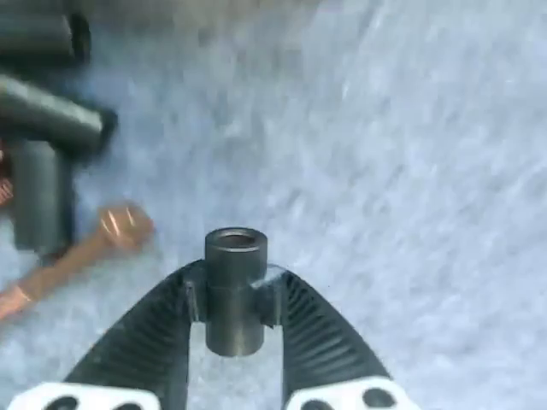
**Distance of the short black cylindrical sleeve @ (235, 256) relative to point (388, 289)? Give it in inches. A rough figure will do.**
3 inches

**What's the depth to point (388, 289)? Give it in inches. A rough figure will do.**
6 inches

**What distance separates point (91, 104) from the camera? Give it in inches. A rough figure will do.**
5 inches

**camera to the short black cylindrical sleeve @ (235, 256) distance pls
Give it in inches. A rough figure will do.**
4 inches

